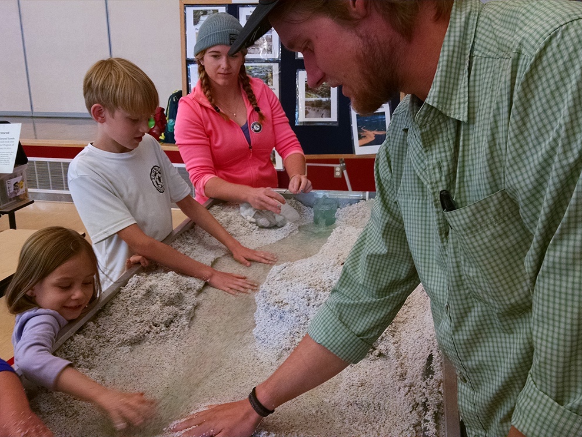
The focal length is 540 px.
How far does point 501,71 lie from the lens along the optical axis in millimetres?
671

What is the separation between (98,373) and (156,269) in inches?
19.8

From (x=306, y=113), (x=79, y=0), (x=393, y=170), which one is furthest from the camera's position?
(x=79, y=0)

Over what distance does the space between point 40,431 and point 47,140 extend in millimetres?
4210

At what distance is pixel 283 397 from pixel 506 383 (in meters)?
0.42

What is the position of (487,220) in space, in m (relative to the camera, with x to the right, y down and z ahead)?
(0.26, 0.00, 0.72)

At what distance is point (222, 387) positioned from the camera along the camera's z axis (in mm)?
1164

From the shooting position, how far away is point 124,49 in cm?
566

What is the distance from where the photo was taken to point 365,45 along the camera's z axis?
30.7 inches

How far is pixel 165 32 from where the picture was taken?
5471 millimetres

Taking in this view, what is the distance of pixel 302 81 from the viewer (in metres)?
3.83

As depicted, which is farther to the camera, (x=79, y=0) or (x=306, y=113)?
(x=79, y=0)

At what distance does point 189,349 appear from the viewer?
1295 millimetres

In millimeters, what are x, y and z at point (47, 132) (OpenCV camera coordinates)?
(-2387, -841, 5349)

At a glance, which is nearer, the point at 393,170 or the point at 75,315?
the point at 393,170

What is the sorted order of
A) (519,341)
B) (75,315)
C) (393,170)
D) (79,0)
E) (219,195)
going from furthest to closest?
(79,0) → (219,195) → (75,315) → (393,170) → (519,341)

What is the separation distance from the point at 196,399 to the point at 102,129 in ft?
3.12

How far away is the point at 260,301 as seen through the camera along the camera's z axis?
1.50 metres

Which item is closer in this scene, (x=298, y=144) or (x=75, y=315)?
(x=75, y=315)

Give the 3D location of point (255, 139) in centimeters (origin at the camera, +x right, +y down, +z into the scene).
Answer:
(-15, -34, 231)

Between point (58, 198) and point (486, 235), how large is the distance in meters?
4.59

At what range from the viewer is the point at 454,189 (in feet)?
2.57

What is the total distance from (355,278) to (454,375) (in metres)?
0.29
